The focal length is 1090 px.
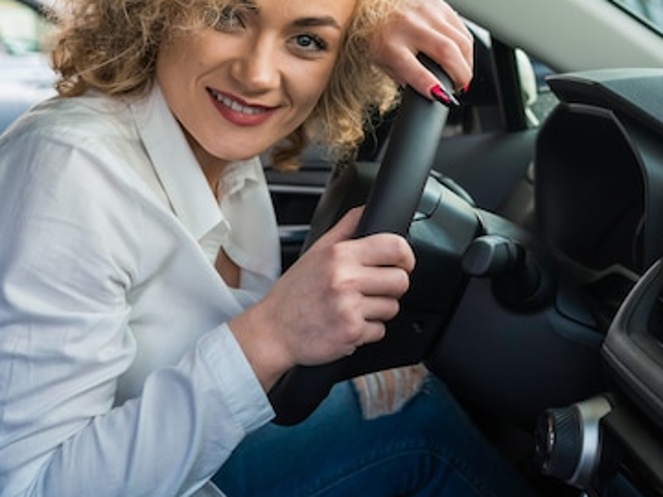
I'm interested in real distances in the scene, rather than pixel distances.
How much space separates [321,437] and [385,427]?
3.1 inches

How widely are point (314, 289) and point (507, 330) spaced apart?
39 cm

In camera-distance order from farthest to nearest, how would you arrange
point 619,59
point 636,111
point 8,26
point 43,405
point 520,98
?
point 8,26 > point 520,98 > point 619,59 > point 636,111 > point 43,405

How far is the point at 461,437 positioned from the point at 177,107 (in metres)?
0.54

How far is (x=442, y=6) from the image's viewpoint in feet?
3.98

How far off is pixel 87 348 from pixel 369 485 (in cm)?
48

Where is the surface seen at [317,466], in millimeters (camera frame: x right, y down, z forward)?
(-16, 262, 1332)

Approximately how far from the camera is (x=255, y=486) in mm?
1318

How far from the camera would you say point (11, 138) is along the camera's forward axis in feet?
3.54

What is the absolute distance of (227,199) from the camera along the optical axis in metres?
1.32

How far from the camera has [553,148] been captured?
1422 mm

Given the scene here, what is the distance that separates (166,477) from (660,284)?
51 centimetres

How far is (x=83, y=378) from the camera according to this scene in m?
1.00

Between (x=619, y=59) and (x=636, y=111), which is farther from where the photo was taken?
(x=619, y=59)

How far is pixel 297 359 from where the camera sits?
100cm

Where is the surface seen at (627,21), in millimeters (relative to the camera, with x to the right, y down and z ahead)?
(390, -300, 1400)

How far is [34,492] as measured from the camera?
98 centimetres

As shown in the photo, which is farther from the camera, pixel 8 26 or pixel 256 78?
pixel 8 26

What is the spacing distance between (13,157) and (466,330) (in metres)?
0.56

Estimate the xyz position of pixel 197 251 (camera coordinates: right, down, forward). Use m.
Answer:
(-0.13, 0.00, 1.10)

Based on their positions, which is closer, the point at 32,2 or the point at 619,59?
the point at 619,59

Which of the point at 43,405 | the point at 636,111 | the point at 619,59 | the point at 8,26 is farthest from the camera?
the point at 8,26

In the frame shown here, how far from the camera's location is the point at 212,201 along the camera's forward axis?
46.3 inches
